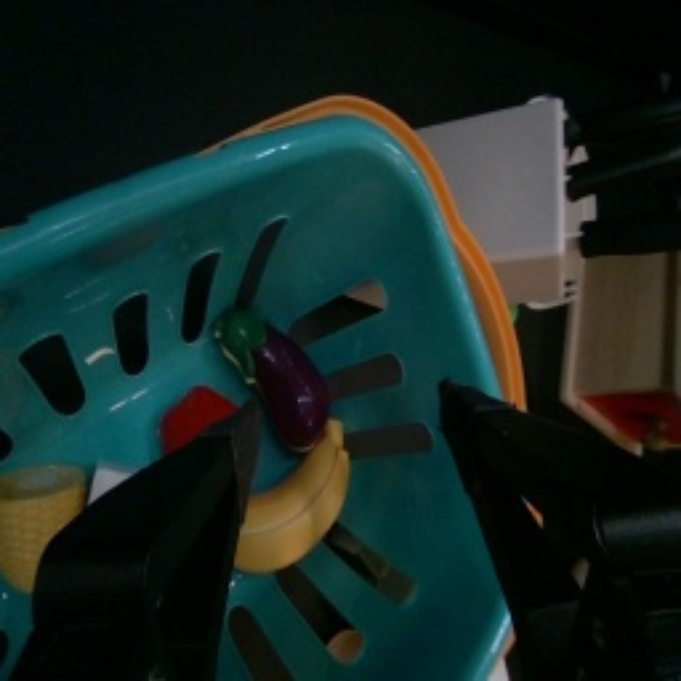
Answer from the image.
1. Need depth of the surface at <110, 615> from the camera.
[A] 68 millimetres
[B] 19 millimetres
[C] 36 millimetres
A
2. Camera-to-surface at <75, 581> range?
[A] 250 millimetres
[B] 131 millimetres
[C] 68 millimetres
C
3. What's the distance from my viewpoint to the surface at <67, 607>?
[A] 44 millimetres
[B] 68 millimetres
B
